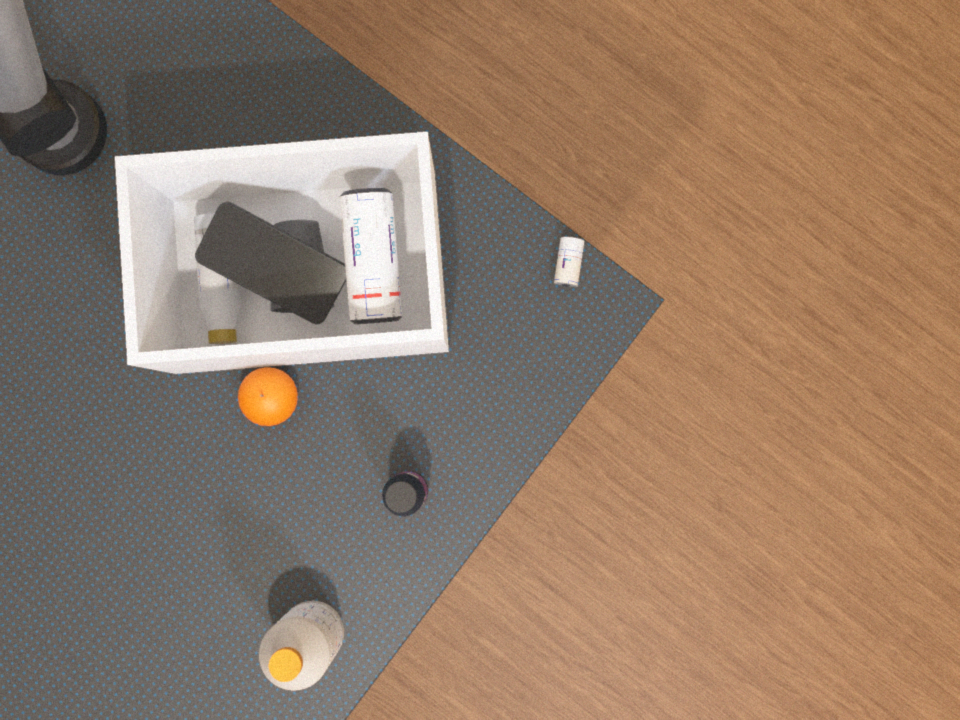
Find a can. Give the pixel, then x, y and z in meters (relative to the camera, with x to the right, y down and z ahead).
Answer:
(370, 255), at (-0.109, -0.104, 1.128)

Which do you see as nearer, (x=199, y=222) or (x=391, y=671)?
(x=199, y=222)

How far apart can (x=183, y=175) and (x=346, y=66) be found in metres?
0.242

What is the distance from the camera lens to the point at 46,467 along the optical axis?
4.067 ft

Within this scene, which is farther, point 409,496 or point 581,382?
point 581,382

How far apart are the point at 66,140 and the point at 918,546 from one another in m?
1.667

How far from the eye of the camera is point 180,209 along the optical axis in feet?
4.116

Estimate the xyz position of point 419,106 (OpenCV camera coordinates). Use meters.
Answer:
(-0.116, -0.487, 2.186)

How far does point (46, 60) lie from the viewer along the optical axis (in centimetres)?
126.8

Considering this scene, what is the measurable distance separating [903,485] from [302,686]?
56.04 inches

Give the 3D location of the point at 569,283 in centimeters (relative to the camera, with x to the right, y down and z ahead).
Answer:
(9.7, -8.3, 122.8)

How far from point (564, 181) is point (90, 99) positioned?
3.647 ft

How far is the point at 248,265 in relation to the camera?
3.801ft

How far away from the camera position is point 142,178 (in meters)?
1.139

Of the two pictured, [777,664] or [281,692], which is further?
[777,664]

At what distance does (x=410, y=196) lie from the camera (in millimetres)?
1255

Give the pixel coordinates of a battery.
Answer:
[569,261]

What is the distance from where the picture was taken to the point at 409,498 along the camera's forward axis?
1.114m

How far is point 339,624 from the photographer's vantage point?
120.7 centimetres
